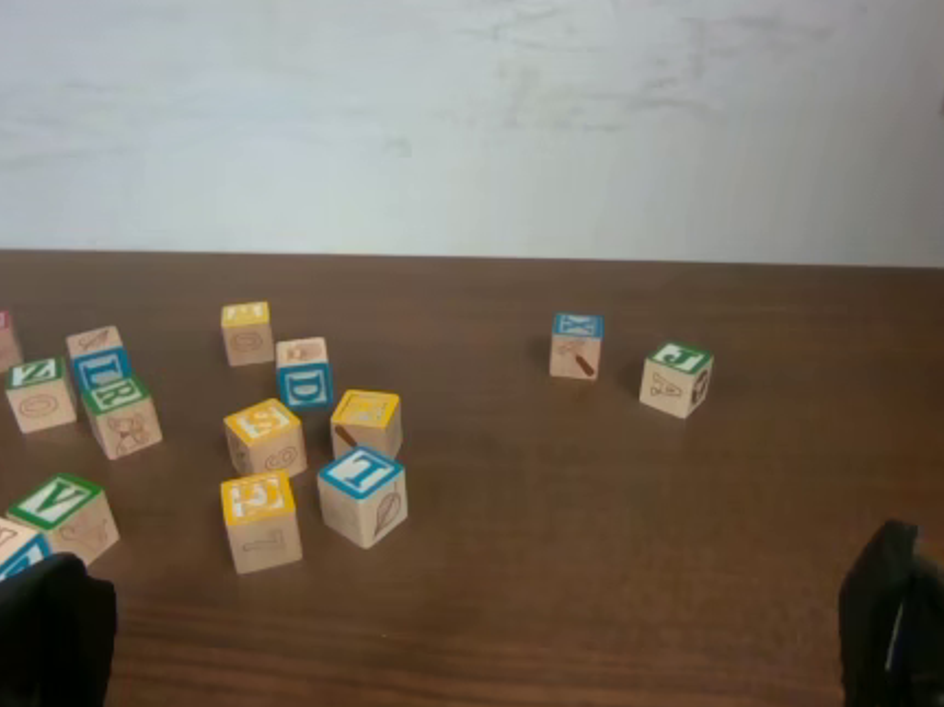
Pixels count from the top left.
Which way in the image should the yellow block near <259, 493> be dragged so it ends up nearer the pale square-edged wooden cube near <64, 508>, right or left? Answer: Left.
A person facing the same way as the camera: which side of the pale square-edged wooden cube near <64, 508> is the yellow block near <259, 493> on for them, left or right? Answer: Right.
